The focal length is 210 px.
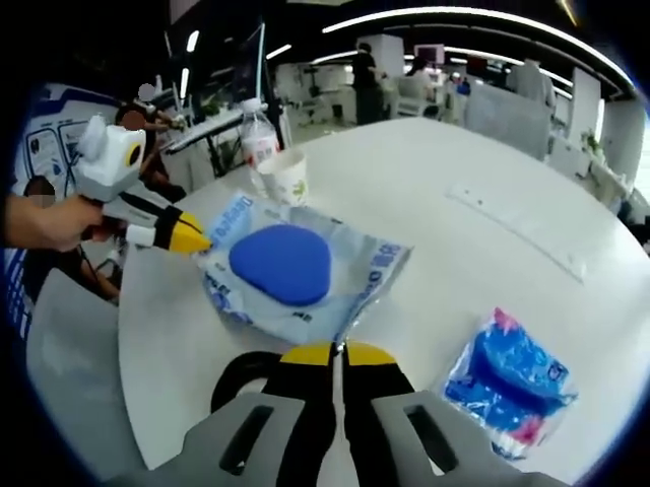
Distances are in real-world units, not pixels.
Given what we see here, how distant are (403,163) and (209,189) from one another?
0.457m

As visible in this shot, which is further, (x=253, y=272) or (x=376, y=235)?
(x=376, y=235)

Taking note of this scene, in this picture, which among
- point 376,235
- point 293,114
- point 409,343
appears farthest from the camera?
point 293,114

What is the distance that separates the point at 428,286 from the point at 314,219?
136mm

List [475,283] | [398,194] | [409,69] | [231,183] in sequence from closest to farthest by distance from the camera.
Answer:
[475,283], [398,194], [231,183], [409,69]

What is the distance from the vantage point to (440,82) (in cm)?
216.8

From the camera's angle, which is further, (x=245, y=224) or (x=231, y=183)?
(x=231, y=183)

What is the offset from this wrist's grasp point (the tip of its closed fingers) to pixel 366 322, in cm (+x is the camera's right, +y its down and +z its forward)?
(1.7, 1.3, 6.0)

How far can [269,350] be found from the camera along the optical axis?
0.569 feet

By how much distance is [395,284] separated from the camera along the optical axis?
21.3 centimetres

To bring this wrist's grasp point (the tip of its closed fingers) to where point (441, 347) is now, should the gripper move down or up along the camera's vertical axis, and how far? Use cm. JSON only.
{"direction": "down", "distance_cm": 3.3}

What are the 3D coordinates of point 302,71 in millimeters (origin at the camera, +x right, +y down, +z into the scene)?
(-749, -4007, 3652)

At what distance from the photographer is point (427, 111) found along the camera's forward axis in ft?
6.899

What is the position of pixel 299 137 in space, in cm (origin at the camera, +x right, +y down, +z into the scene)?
(-62.9, -192.7, 339.6)

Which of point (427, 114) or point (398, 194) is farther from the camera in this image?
point (427, 114)

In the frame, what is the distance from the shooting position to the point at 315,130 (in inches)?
142.31

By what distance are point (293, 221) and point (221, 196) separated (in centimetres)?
28.6

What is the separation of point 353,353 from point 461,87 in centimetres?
539.1

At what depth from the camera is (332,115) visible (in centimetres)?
394.5

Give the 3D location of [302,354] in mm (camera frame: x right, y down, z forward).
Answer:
(-15, 49, 89)

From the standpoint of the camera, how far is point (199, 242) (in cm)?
19.3

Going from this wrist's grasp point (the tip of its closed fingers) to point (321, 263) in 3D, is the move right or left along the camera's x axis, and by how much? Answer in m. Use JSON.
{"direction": "left", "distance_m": 0.023}

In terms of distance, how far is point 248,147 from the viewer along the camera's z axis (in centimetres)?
29.4

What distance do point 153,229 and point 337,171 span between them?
0.343 metres

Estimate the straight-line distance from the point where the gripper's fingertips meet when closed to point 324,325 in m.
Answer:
0.024

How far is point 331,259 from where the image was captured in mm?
183
